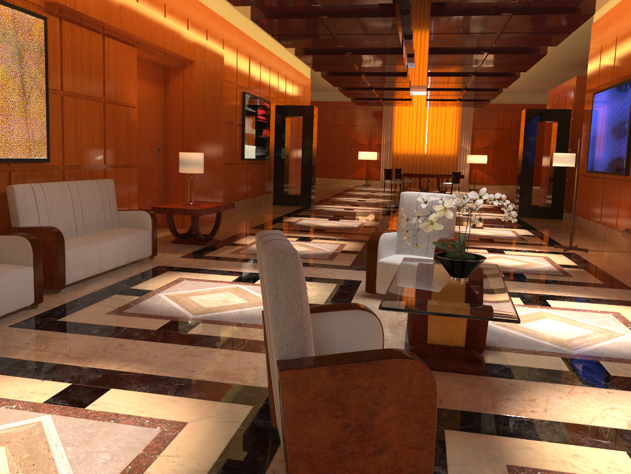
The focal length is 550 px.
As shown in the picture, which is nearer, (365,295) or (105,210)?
(365,295)

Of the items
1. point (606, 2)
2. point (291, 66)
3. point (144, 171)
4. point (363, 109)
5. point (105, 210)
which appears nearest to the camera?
point (105, 210)

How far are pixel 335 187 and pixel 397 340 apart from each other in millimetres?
18778

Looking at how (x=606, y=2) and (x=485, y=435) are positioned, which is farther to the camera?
(x=606, y=2)

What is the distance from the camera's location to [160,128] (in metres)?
8.89

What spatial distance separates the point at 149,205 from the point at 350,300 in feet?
16.0

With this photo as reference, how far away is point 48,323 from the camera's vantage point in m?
4.01

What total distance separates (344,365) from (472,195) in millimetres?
2176

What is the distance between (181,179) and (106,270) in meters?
3.71

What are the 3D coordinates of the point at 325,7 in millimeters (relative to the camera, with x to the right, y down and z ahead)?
(144, -2944, 7739)

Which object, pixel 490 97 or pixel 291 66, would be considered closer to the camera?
pixel 291 66

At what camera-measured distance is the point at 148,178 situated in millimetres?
8597

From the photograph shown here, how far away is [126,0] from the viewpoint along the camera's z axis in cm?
675

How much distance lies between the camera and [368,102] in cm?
2025

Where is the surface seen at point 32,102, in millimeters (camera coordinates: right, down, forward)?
(-2779, -1110, 5371)

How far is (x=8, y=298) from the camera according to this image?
4.00 meters

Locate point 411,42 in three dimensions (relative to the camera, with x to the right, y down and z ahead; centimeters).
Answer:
(239, -431, 1364)

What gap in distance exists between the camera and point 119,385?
2999mm

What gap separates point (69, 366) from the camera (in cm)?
324

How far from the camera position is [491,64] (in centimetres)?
1138

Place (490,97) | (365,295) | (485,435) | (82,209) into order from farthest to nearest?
(490,97), (82,209), (365,295), (485,435)

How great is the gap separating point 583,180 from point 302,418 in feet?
33.5

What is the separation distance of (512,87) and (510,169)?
12.5 ft
